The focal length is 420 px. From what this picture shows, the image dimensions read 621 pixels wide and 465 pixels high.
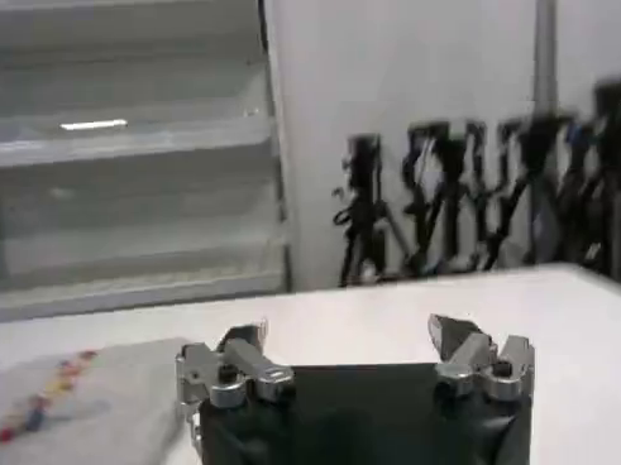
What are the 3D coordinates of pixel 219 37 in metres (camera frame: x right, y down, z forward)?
(-0.283, -0.610, 1.341)

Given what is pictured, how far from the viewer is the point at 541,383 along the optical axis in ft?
1.183

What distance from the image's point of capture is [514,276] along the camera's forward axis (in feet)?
2.167

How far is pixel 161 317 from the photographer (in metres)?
0.663

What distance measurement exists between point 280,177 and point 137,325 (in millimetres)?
445

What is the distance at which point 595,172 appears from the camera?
1263mm

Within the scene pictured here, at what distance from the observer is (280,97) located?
1524mm

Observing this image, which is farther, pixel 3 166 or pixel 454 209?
pixel 454 209

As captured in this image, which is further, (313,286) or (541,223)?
(313,286)

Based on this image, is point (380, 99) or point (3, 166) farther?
point (380, 99)

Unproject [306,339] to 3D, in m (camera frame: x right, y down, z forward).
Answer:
(-0.004, 0.133, 0.522)

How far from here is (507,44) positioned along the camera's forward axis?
1634 mm

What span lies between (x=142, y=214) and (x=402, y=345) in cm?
116.7

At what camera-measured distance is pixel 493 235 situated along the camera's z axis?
1.322m

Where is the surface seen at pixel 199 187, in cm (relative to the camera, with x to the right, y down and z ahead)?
(-36.4, -14.7, 141.3)

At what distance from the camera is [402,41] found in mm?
1603

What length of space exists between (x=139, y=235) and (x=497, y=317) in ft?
4.001

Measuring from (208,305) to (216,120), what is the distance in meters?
0.885

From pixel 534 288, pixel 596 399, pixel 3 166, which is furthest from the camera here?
pixel 3 166

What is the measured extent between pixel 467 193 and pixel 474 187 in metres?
0.063

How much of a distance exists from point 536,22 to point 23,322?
6.351ft

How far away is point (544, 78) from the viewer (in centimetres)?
165.3

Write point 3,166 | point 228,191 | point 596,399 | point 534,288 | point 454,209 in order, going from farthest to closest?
point 228,191, point 454,209, point 3,166, point 534,288, point 596,399
